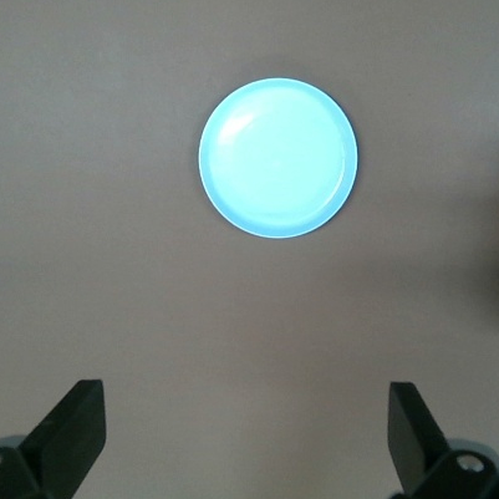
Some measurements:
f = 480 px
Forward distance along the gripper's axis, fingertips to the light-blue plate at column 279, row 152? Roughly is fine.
17 inches.

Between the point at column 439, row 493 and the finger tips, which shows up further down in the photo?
The point at column 439, row 493 is further down in the photo.

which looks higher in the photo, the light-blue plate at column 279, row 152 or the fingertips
In the photo, the light-blue plate at column 279, row 152 appears higher than the fingertips.

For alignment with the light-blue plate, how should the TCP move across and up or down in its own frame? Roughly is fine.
1 inch to the right and 4 inches up.

